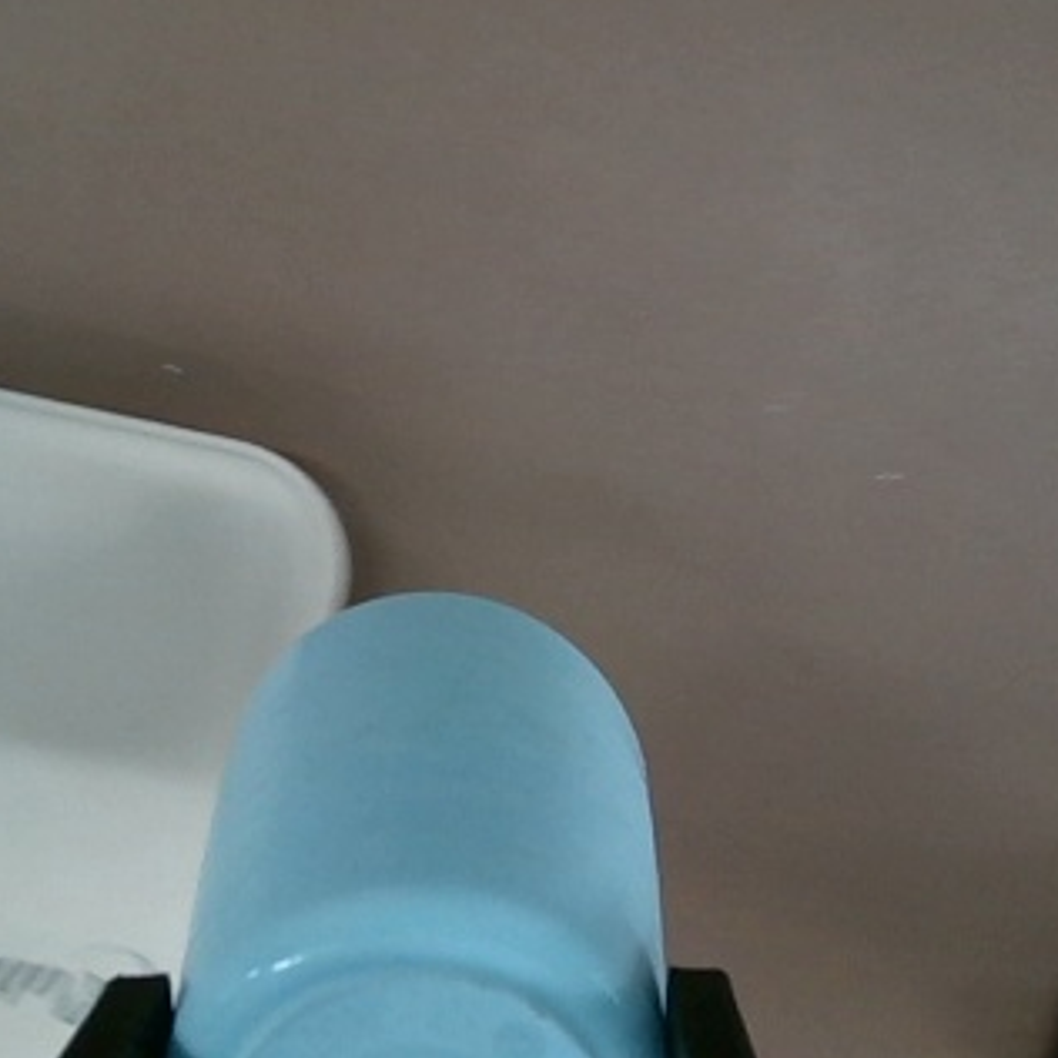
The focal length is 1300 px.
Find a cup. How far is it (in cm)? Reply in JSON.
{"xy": [426, 996], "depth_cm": 13.3}
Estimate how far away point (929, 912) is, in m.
0.391
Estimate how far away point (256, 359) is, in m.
0.348
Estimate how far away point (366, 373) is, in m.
0.351
